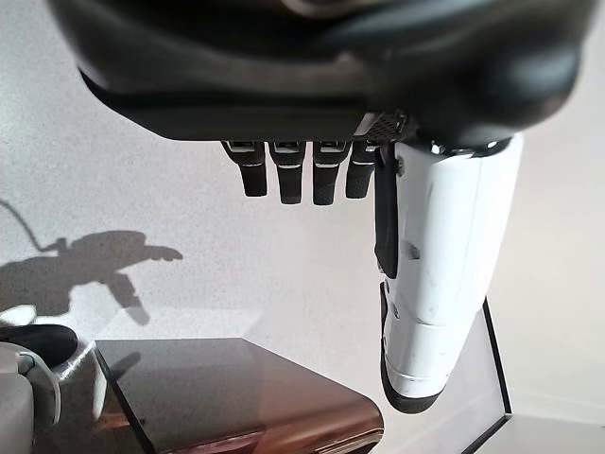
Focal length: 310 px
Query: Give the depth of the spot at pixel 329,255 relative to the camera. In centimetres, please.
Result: 91.9 cm or so.
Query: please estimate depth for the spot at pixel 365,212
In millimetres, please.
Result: Depth: 1091 mm.
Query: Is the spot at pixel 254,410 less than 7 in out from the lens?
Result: no
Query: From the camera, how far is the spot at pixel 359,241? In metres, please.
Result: About 1.030 m from the camera.
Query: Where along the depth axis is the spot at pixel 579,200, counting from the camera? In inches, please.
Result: About 53.8 in from the camera.
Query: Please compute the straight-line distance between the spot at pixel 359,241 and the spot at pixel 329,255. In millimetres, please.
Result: Around 159 mm, point to point.
